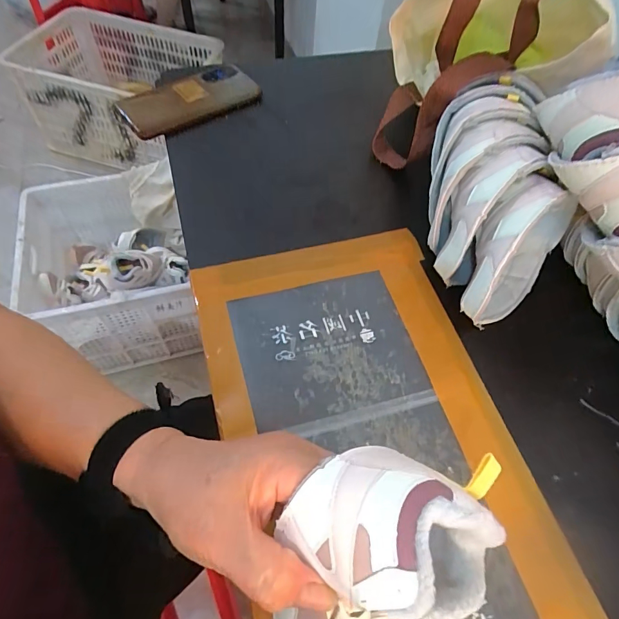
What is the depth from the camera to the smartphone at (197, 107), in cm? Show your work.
Opposite edges: (121, 120), (246, 74)
True size across the line of sight ≈ 16.1 cm
Size in pixels = √((246 − 121)² + (120 − 74)²) = 133 px
Focal length ≈ 400 px
Depth = focal length × true size ÷ size in pixels = 400 × 16.1 ÷ 133 = 48.4 cm
